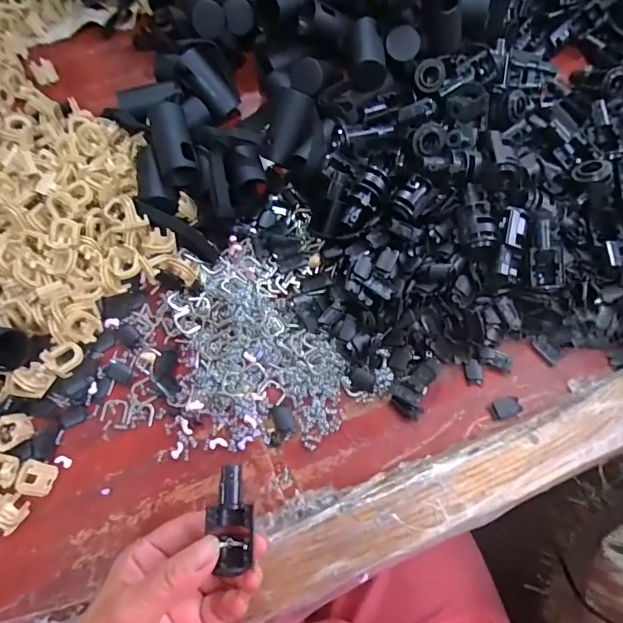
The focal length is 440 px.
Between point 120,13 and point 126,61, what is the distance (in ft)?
0.20

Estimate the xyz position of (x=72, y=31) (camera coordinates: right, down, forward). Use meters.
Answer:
(-0.259, -0.304, 0.480)

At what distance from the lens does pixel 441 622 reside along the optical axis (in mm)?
350

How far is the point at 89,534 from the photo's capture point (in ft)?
0.98

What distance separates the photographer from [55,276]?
34.3cm

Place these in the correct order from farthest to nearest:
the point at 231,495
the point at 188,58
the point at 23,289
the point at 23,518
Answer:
1. the point at 188,58
2. the point at 23,289
3. the point at 23,518
4. the point at 231,495

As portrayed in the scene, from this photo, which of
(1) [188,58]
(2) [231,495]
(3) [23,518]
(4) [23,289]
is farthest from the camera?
(1) [188,58]

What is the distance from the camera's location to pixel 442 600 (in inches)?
14.26

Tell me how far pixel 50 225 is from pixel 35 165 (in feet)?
0.17

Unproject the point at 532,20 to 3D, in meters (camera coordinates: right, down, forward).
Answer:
(0.228, -0.300, 0.455)

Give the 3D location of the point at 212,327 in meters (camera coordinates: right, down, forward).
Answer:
(-0.079, 0.012, 0.350)

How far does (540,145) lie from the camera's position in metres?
0.40

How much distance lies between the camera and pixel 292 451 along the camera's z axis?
0.32 metres

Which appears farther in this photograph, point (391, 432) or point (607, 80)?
point (607, 80)

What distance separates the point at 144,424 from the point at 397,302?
207mm

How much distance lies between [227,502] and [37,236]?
0.26 metres

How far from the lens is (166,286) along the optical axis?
14.30 inches

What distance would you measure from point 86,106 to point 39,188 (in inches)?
5.34

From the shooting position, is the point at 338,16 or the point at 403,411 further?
the point at 338,16

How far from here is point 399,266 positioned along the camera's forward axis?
0.34m

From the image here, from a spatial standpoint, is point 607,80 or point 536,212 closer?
point 536,212

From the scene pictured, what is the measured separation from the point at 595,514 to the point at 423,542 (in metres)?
0.19

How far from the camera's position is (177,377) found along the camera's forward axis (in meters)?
0.34
